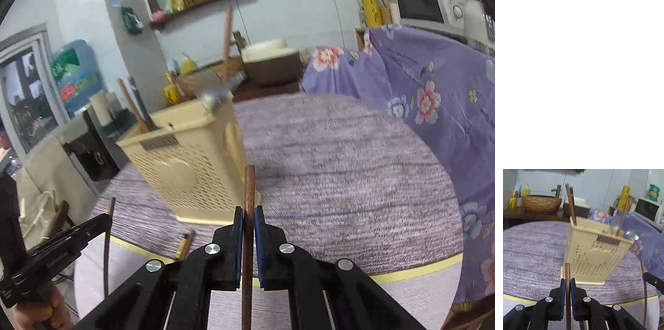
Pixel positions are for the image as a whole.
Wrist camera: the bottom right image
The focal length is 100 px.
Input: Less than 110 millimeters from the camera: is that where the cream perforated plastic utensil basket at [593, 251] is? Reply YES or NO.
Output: NO
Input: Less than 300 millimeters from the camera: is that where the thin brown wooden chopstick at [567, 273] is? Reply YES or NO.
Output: YES
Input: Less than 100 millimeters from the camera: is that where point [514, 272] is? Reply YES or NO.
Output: NO
